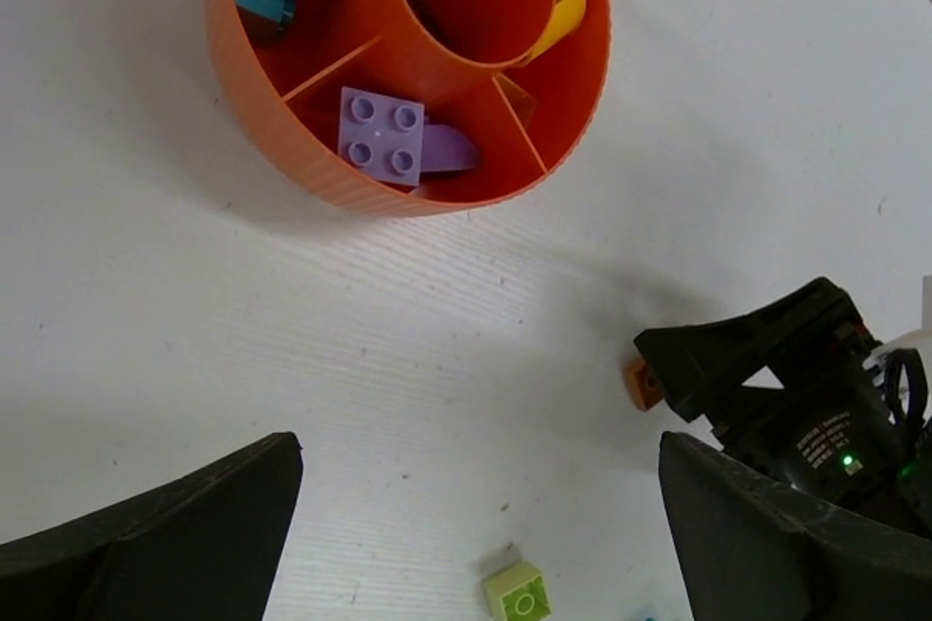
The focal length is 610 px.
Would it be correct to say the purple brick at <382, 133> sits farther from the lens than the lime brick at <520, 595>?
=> no
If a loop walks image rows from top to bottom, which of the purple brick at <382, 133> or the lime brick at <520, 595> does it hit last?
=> the lime brick
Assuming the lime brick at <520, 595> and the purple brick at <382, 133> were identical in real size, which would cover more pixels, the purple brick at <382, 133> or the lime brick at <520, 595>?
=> the purple brick
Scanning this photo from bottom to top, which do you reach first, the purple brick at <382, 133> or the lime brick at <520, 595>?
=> the lime brick
